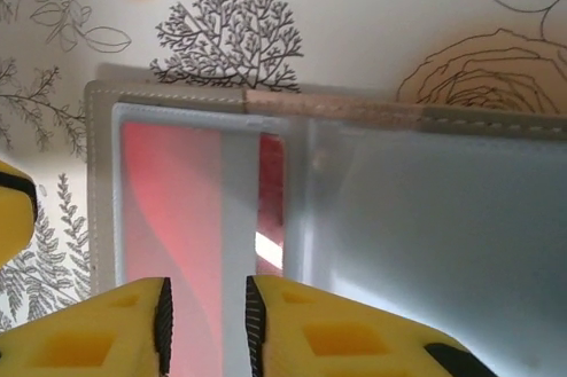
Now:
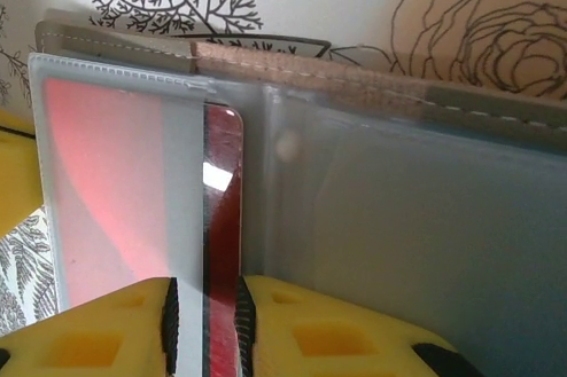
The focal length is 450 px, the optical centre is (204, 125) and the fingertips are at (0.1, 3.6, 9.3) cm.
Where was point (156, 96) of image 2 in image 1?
[218, 132]
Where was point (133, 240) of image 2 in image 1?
[193, 258]
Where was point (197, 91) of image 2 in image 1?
[255, 126]
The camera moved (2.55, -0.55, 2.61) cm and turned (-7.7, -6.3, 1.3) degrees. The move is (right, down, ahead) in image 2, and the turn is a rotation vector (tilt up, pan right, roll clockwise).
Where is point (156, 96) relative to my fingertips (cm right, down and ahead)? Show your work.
Same point in image 1: (218, 132)
Lens distortion: small
Without the rotation = (218, 132) rotated by (7.7, 6.3, -1.3) degrees = (268, 70)
Parallax in x = 268 - 156 = 112 px
Pixels from centre = 268 - 204 = 64 px
Depth = (focal length * move right - pixels from centre * move ahead) / parallax = (450 * 2.55 - 64 * 2.61) / 112 = (1147.5 - 167.04) / 112 = 980.46 / 112 = 8.8 cm
Right of the camera = (x - centre x) * depth / focal length = (156 - 204) * 8.8 / 450 = -0.9 cm
Down from the camera = (y - centre y) * depth / focal length = (96 - 125) * 8.8 / 450 = -0.6 cm
Offset = (right, down, depth) - fingertips = (-0.9, -0.6, 8.8) - (0.1, 3.6, 9.3) = (-1.0, -4.2, -0.5) cm
Would closing now pinch that exact spot? no
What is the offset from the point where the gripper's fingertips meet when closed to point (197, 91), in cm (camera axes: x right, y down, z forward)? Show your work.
Same point in image 1: (255, 126)
Lens distortion: small
Without the rotation = (255, 126) rotated by (7.7, 6.3, -1.3) degrees = (306, 63)
Parallax in x = 306 - 197 = 109 px
Pixels from centre = 306 - 204 = 102 px
Depth = (focal length * move right - pixels from centre * move ahead) / parallax = (450 * 2.55 - 102 * 2.61) / 109 = (1147.5 - 266.22) / 109 = 881.28 / 109 = 8.1 cm
Right of the camera = (x - centre x) * depth / focal length = (197 - 204) * 8.1 / 450 = -0.1 cm
Down from the camera = (y - centre y) * depth / focal length = (91 - 125) * 8.1 / 450 = -0.6 cm
Offset = (right, down, depth) - fingertips = (-0.1, -0.6, 8.1) - (0.1, 3.6, 9.3) = (-0.2, -4.2, -1.2) cm
Would closing now pinch that exact spot? no
